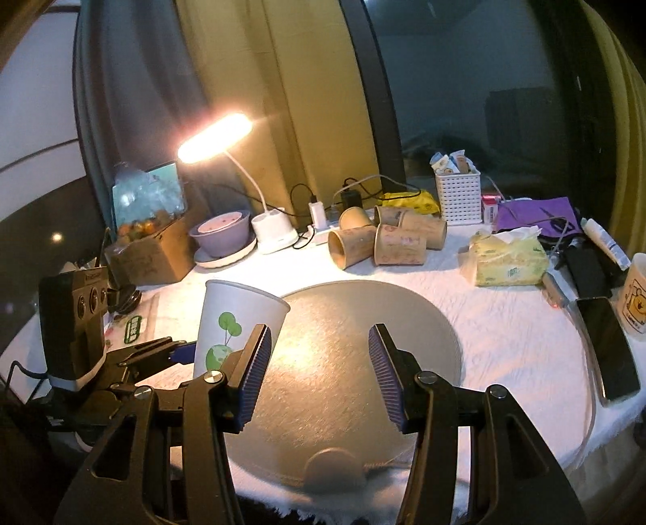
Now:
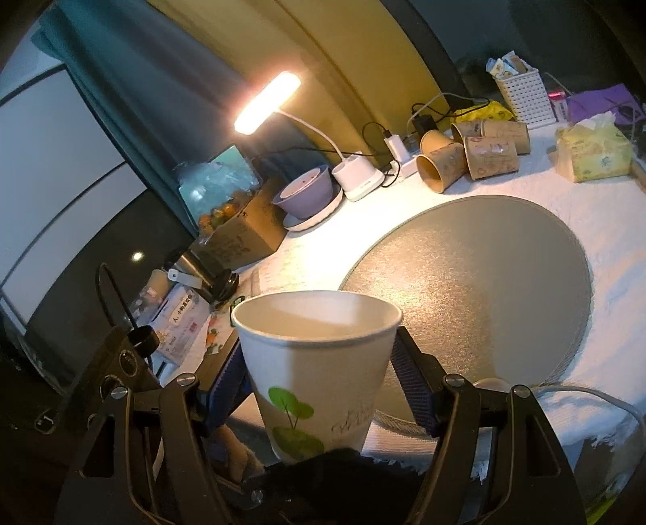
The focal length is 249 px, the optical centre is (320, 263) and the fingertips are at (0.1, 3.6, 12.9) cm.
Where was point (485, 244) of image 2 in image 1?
[365, 328]
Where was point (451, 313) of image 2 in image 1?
[317, 385]
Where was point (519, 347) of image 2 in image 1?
[374, 427]
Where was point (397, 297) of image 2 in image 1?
[272, 359]
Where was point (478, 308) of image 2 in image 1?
[342, 386]
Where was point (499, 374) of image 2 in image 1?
[349, 447]
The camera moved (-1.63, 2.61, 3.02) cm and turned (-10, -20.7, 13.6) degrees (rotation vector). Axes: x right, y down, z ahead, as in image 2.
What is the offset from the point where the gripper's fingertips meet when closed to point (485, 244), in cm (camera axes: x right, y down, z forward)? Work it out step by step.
Same point in image 1: (365, 328)
Lens distortion: too large to triangulate
Estimated depth ≈ 24.1 cm
Right of the camera ≈ 19.1 cm
Down from the camera ≈ -2.3 cm
From the fingertips = (right, down, depth) - fingertips = (19.1, -2.3, 24.1) - (0.1, 3.6, 12.9) = (19.0, -5.9, 11.2) cm
If I closed now, would that point be between the fingertips? no
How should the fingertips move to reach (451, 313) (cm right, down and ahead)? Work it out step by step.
Same point in image 1: (317, 385)
Lens distortion: too large to triangulate
Estimated depth ≈ 21.5 cm
Right of the camera ≈ 12.9 cm
Down from the camera ≈ 4.8 cm
From the fingertips = (right, down, depth) - fingertips = (12.9, 4.8, 21.5) - (0.1, 3.6, 12.9) = (12.8, 1.2, 8.6) cm
If I closed now, would that point be between the fingertips? no
